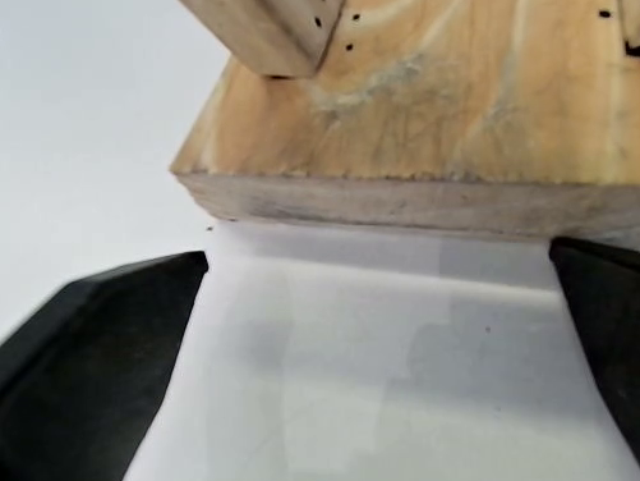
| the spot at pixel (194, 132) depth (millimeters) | 118 |
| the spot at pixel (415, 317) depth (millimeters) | 100 |
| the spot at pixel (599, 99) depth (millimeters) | 78 |
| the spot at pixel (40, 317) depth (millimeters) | 64 |
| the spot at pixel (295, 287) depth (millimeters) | 115 |
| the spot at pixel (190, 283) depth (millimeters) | 92 |
